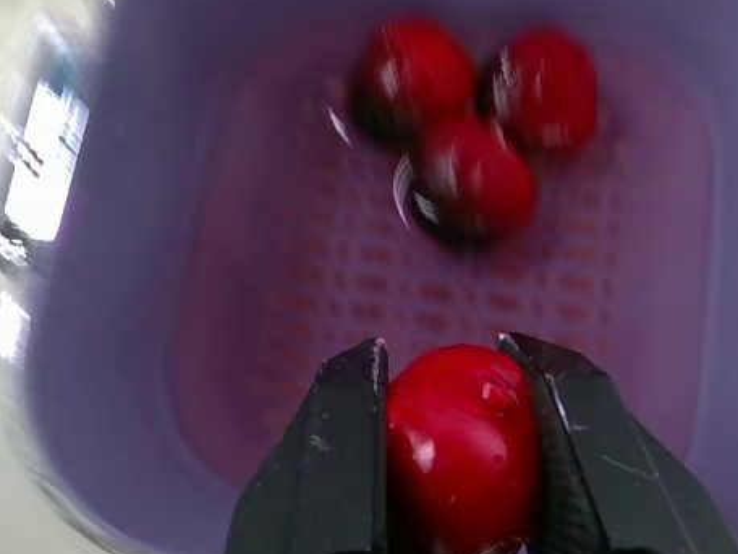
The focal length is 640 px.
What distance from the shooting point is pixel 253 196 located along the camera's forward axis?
7.01 inches

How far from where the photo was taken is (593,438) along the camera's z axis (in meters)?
0.066

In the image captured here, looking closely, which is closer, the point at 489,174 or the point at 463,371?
the point at 463,371

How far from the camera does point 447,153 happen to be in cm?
15.2

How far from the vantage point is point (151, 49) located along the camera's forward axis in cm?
14.3

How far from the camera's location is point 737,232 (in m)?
0.154

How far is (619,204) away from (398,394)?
11.5 centimetres

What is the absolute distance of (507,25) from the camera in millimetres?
166

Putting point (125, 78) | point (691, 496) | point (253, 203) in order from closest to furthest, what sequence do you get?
point (691, 496) → point (125, 78) → point (253, 203)

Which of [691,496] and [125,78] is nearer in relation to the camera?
[691,496]

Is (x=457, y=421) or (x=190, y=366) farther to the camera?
(x=190, y=366)

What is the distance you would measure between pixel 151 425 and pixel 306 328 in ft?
0.158

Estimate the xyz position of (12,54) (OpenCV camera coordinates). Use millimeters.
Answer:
(-116, -72, 210)

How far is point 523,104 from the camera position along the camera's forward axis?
0.508ft

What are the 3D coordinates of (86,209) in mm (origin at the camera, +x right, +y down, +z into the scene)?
(-70, -16, 158)

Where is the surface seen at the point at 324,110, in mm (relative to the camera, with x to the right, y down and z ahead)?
(-13, -46, 179)

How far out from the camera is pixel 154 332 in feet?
0.564

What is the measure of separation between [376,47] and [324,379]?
0.351 feet

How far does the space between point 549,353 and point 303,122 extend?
0.120 metres

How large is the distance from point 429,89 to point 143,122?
69 mm

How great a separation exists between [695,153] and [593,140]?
1.04 inches

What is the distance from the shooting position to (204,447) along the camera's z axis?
16.6 cm

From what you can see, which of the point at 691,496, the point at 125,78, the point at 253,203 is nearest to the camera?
the point at 691,496
